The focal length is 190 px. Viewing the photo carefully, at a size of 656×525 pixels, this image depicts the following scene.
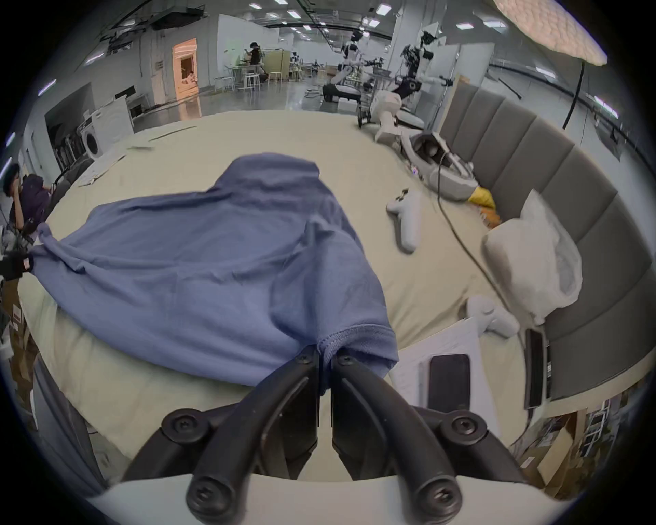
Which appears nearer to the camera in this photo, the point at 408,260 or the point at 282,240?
the point at 282,240

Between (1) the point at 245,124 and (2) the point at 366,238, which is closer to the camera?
(2) the point at 366,238

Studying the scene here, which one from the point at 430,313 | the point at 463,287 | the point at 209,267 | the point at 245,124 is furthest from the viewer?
the point at 245,124

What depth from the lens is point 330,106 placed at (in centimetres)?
261.0

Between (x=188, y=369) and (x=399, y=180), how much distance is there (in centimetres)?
50.8

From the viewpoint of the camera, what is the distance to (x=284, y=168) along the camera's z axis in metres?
0.309

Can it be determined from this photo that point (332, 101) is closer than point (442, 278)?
No

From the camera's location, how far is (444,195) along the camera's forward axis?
410mm

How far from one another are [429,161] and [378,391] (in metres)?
0.642

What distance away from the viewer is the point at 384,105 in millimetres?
494

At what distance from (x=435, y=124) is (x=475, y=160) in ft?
8.884

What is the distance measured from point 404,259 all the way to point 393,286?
0.056 m

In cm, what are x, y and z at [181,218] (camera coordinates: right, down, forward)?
(-23.5, -7.0, 24.7)

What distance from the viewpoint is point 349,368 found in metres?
0.081

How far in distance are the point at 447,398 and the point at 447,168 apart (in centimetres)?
47.8

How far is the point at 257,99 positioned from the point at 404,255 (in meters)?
4.232

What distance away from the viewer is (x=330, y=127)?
56.9cm

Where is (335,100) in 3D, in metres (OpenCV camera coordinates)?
(0.119, -2.877, 2.655)

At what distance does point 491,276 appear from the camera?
0.298 meters

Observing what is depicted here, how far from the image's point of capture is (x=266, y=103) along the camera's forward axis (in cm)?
253.3

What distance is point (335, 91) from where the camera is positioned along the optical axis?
2523 mm

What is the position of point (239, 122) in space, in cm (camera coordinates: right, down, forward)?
(-32.5, -51.3, 54.1)

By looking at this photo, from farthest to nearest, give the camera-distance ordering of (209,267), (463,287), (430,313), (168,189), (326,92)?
(326,92)
(168,189)
(463,287)
(430,313)
(209,267)
